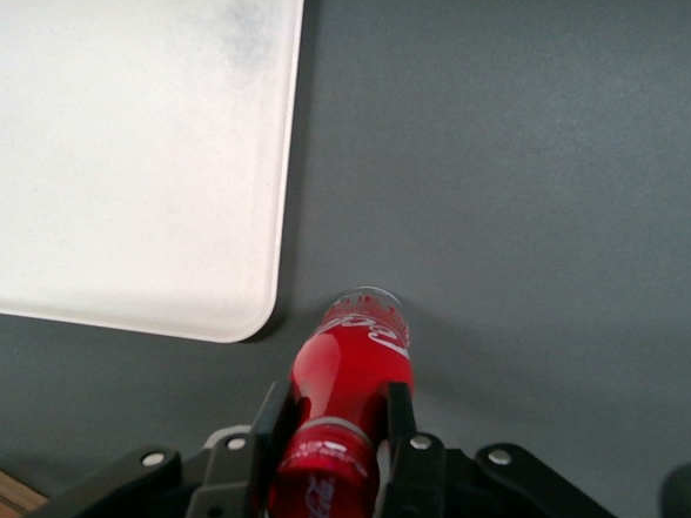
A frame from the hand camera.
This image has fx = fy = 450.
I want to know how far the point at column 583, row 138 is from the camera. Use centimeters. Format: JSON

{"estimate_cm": 26.7}

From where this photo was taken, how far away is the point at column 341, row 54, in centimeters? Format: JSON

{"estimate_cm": 27.7}

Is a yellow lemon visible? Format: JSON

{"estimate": false}

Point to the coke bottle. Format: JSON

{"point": [340, 410]}

